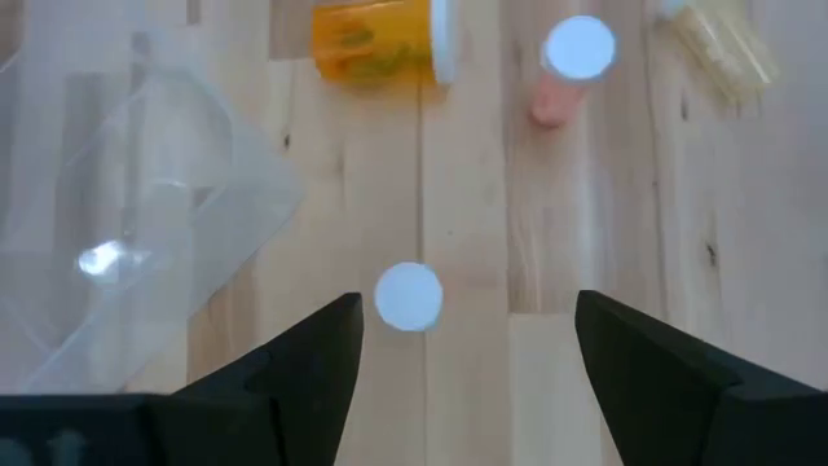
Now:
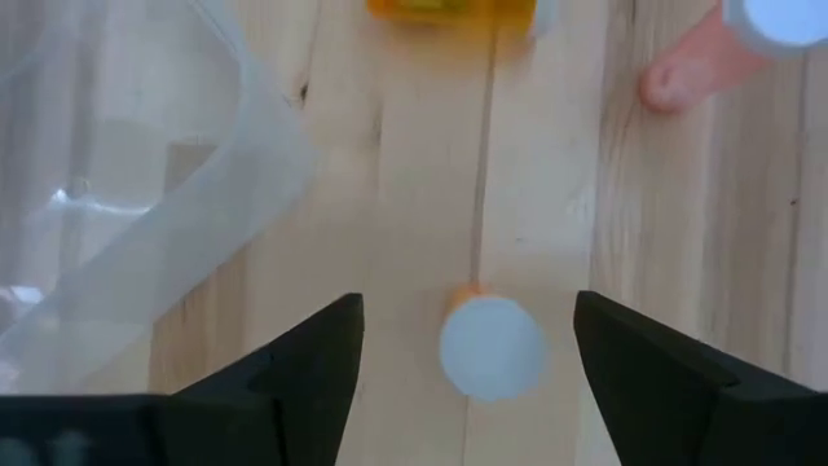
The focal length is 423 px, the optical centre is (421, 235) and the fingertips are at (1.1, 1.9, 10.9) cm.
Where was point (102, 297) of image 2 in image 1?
[147, 305]
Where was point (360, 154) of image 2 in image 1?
[330, 183]
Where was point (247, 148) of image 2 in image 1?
[246, 186]
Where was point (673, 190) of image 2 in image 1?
[563, 184]
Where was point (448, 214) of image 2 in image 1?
[397, 219]
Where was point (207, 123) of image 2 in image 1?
[217, 173]
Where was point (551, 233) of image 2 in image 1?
[475, 226]
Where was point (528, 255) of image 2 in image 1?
[459, 244]
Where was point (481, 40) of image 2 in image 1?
[411, 93]
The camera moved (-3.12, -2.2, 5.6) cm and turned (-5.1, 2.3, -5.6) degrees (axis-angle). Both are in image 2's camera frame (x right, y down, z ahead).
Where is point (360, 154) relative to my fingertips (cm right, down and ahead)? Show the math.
Same point in image 1: (330, 183)
Lens distortion: small
Without the rotation = (330, 183) rotated by (5.1, -2.3, 5.6) degrees = (318, 134)
Parallax in x = 318 − 360 = -42 px
Pixels from centre = 318 − 421 = -103 px
Depth = (focal length × move right − pixels from centre × move ahead) / parallax = (423 × (-3.12) − (-103) × 5.6) / (-42) = (-1319.76 − (-576.8)) / (-42) = -742.96 / (-42) = 17.7 cm
Right of the camera = (x − centre x) × depth / focal length = (360 − 421) × 17.7 / 423 = -2.6 cm
Down from the camera = (y − centre y) × depth / focal length = (154 − 235) × 17.7 / 423 = -3.4 cm
Offset = (right, down, depth) − fingertips = (-2.6, -3.4, 17.7) − (1.1, 1.9, 10.9) = (-3.7, -5.3, 6.8) cm
Would the fingertips close on that exact spot? no
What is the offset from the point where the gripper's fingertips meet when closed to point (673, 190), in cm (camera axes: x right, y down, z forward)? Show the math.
Same point in image 1: (563, 184)
Lens distortion: small
Without the rotation = (563, 184) rotated by (5.1, -2.3, 5.6) degrees = (552, 160)
Parallax in x = 552 − 673 = -121 px
Pixels from centre = 552 − 421 = 131 px
Depth = (focal length × move right − pixels from centre × move ahead) / parallax = (423 × (-3.12) − 131 × 5.6) / (-121) = (-1319.76 − 733.6) / (-121) = -2053.36 / (-121) = 17.0 cm
Right of the camera = (x − centre x) × depth / focal length = (673 − 421) × 17.0 / 423 = 10.1 cm
Down from the camera = (y − centre y) × depth / focal length = (190 − 235) × 17.0 / 423 = -1.8 cm
Offset = (right, down, depth) − fingertips = (10.1, -1.8, 17.0) − (1.1, 1.9, 10.9) = (9.0, -3.7, 6.1) cm
Would the fingertips close on that exact spot? no
